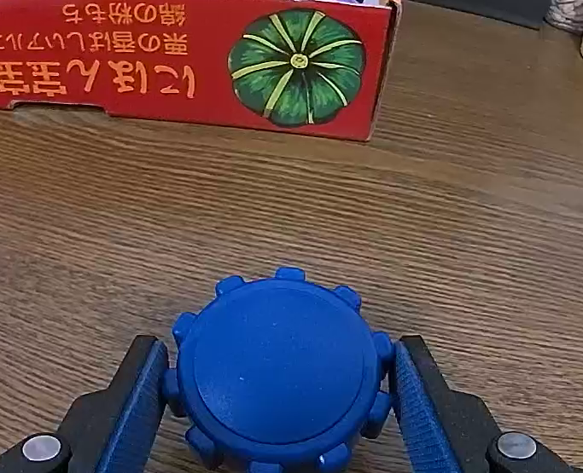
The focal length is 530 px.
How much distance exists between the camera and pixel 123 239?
0.624ft

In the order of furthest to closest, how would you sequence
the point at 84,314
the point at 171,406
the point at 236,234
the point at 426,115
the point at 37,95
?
the point at 426,115 > the point at 37,95 > the point at 236,234 > the point at 84,314 > the point at 171,406

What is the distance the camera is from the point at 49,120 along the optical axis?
242 mm

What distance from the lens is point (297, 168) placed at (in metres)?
0.225

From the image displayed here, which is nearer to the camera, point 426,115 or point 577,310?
point 577,310

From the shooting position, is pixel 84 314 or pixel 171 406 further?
pixel 84 314

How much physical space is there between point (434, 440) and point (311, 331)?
40mm

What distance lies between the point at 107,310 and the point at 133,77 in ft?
0.376

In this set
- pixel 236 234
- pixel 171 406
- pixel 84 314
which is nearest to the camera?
pixel 171 406

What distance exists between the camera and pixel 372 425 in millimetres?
109

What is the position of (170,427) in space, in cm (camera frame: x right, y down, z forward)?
(-3.4, 5.5, 14.1)

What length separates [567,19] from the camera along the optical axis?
1.250ft

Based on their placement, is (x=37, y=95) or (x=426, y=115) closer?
(x=37, y=95)

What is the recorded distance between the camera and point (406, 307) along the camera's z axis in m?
0.177

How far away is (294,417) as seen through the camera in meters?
0.104

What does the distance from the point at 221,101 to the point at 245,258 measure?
3.27 inches

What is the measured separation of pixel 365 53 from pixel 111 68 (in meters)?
0.115

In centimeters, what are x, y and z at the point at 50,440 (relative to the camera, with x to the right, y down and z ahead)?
(-4.0, 3.4, 7.6)

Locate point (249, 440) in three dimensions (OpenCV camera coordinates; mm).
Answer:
(-8, 42, 101)

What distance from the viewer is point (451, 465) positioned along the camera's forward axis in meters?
0.075

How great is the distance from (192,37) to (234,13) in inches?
0.88

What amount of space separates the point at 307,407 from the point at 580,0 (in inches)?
16.75

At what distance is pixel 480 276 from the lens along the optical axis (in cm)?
18.9
